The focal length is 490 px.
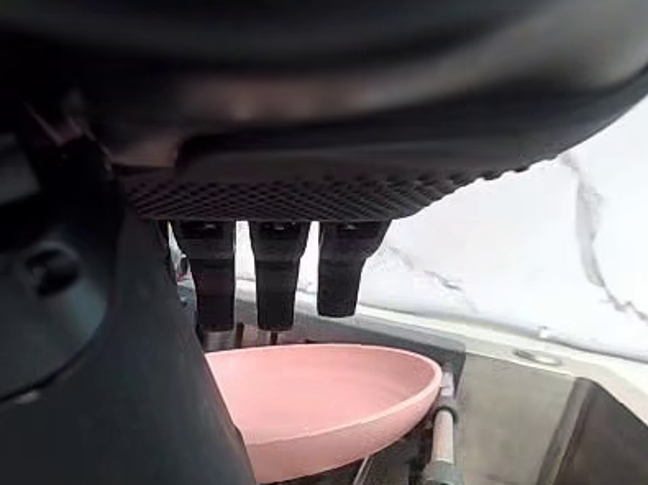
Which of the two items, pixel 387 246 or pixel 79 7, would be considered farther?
pixel 387 246

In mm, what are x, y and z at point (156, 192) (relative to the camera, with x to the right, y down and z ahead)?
(-23, -7, 67)

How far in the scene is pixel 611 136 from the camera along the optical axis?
415mm

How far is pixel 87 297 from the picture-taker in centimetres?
5.1

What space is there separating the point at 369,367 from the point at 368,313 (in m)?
0.125

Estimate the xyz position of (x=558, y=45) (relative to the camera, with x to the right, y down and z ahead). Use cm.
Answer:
(2.3, -1.9, 5.6)

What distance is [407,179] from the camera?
75 mm

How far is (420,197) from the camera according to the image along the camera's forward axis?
0.083 metres

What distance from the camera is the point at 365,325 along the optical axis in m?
0.410

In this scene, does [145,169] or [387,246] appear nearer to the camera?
[145,169]

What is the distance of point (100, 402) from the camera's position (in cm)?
5.2

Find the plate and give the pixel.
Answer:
(325, 397)

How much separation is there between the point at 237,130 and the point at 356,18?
0.055 ft

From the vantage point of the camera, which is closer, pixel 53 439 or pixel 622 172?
pixel 53 439

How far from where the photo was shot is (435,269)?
17.93 inches

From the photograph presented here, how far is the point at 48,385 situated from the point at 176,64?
0.035 meters

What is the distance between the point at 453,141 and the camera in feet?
0.215

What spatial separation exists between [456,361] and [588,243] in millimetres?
151
